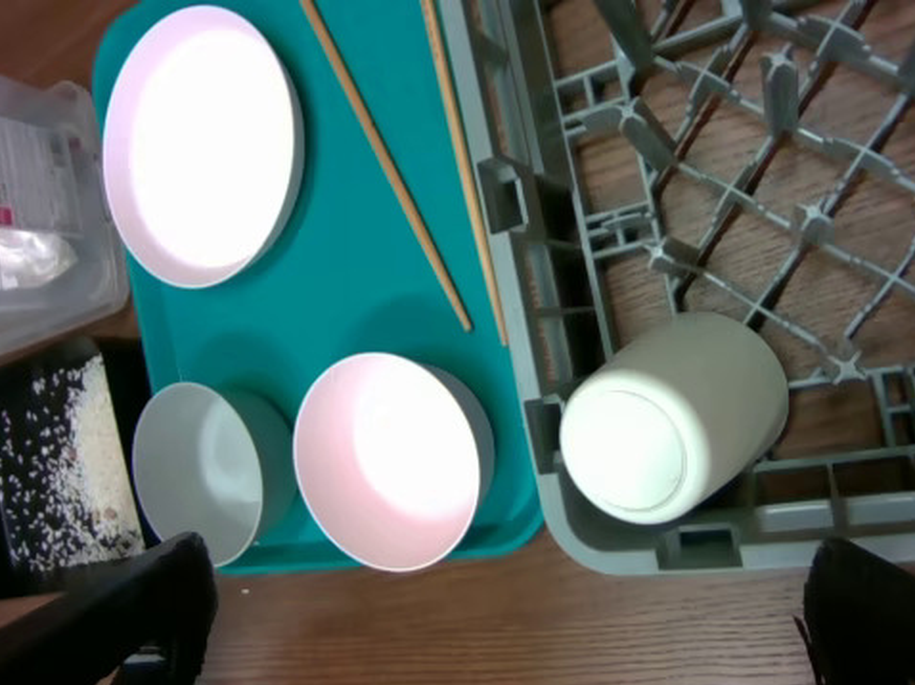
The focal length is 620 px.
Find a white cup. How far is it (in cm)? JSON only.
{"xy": [676, 412], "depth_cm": 20.2}
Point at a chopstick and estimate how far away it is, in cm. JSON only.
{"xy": [429, 249], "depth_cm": 36.4}
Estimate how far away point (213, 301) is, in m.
0.447
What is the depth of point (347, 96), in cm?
38.7
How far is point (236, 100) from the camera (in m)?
0.415
